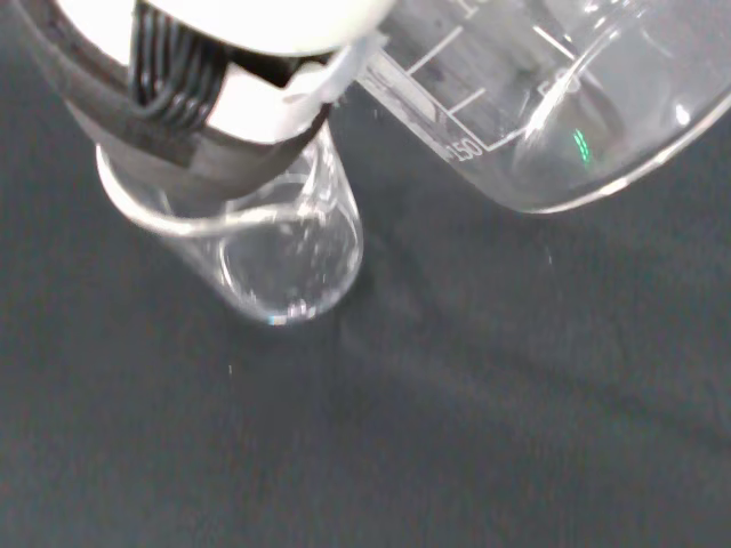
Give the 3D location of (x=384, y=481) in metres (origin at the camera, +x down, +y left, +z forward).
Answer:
(0.078, -0.006, 0.263)

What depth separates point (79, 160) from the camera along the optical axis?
33.1cm

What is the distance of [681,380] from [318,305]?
14.2cm

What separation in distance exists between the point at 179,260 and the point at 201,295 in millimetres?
20

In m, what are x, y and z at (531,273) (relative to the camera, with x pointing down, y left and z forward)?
(-0.001, -0.066, 0.283)

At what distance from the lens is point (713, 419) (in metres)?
0.255

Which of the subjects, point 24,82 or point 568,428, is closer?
point 568,428

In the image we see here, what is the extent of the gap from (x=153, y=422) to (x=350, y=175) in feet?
0.437

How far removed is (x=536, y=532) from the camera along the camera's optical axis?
250 mm

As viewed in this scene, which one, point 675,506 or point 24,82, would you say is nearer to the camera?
point 675,506

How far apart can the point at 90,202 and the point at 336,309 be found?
0.421ft

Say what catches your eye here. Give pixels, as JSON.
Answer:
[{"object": "standing beaker", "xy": [286, 257]}, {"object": "held beaker", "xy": [561, 103]}]

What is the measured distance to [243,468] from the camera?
0.891ft

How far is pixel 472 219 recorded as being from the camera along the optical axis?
0.294 meters

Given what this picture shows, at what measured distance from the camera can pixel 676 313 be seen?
10.61 inches

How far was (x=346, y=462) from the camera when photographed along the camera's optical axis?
26.7cm

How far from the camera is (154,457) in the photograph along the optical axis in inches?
10.95
